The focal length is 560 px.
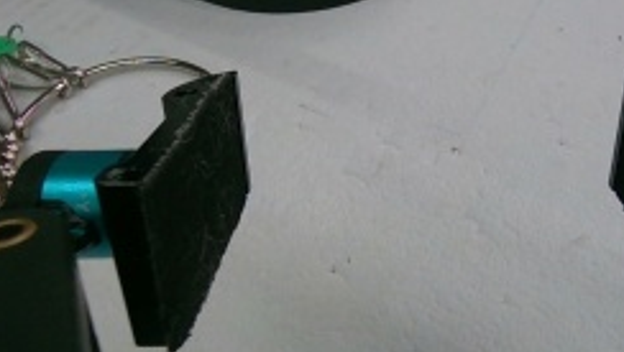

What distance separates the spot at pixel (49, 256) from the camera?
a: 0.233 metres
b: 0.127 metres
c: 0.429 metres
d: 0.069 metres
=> d
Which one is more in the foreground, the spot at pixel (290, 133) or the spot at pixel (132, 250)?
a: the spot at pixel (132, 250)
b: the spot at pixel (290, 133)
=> a
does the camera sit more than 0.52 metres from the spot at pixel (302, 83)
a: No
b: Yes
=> a
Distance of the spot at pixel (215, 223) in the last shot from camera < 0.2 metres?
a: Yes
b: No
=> a
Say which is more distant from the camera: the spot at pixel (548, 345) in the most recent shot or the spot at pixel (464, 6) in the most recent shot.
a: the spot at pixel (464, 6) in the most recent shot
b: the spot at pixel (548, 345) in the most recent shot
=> a
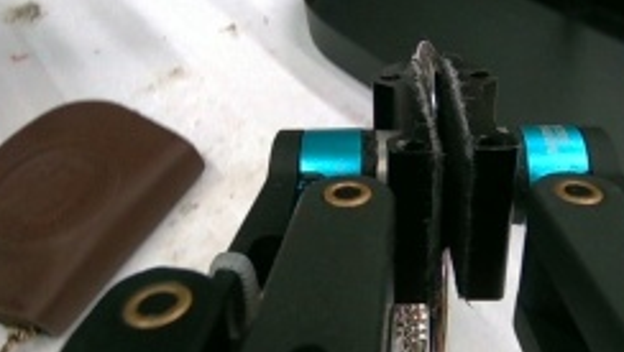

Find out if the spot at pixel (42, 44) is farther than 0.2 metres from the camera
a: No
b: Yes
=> b
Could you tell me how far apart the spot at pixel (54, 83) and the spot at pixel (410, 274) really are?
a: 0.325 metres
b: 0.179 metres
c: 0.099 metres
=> a
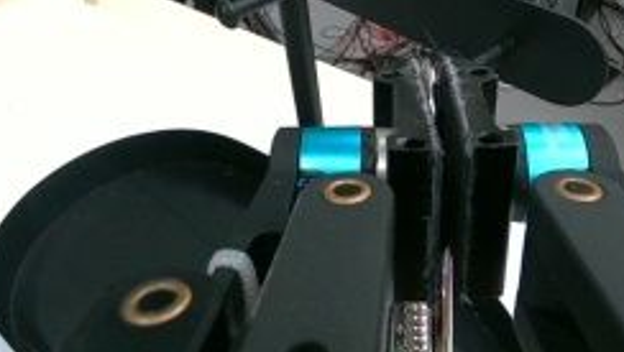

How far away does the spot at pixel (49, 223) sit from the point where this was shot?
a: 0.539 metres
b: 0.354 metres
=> b
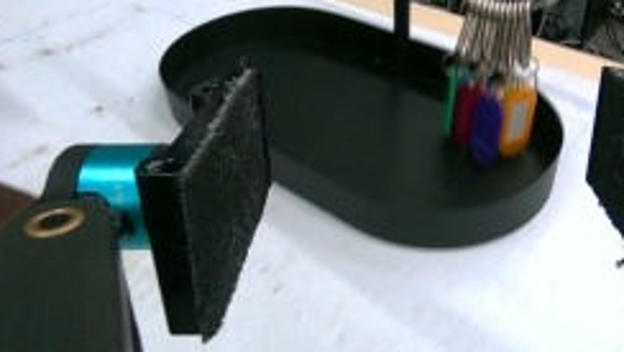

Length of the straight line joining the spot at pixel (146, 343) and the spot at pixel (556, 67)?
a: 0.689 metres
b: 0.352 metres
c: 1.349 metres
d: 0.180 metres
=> b
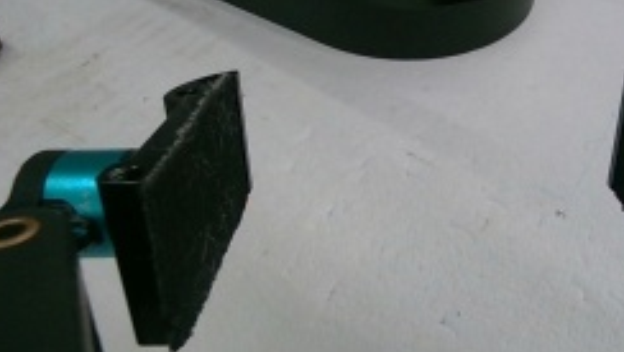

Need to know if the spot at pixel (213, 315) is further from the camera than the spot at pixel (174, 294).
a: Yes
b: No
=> a
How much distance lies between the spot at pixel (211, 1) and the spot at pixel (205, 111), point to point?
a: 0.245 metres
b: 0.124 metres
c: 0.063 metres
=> a
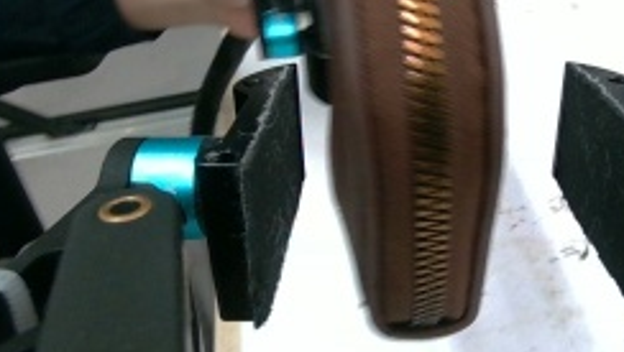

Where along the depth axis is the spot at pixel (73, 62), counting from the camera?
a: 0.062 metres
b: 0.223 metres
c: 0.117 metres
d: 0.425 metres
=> d
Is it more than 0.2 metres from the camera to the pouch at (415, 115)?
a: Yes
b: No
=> b
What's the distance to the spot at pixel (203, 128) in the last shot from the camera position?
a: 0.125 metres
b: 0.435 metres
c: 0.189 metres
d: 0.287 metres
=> b
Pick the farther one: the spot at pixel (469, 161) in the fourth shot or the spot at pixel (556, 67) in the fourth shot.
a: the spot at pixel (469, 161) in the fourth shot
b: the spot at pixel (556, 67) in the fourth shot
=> b
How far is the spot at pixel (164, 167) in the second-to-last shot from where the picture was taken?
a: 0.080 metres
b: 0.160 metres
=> a
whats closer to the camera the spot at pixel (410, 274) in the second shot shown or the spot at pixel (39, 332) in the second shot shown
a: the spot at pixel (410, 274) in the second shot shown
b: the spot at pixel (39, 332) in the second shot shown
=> a
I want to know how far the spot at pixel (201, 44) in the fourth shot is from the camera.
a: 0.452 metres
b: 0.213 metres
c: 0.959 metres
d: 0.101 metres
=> a
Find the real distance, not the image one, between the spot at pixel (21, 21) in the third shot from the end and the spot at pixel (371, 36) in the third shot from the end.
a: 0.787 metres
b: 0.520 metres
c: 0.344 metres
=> c
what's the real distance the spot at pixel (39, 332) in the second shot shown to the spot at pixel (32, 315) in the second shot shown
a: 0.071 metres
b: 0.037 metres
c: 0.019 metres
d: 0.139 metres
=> c
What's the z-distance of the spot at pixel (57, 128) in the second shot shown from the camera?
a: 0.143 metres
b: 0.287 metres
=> b
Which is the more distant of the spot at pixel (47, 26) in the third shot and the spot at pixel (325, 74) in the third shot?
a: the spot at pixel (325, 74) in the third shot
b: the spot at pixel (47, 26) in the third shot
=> b
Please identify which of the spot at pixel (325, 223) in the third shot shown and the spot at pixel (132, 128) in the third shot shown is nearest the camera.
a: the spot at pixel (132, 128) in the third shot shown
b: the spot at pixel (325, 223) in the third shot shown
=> b
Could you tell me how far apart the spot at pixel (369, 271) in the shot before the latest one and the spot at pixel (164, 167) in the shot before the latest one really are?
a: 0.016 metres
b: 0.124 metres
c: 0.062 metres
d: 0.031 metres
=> b
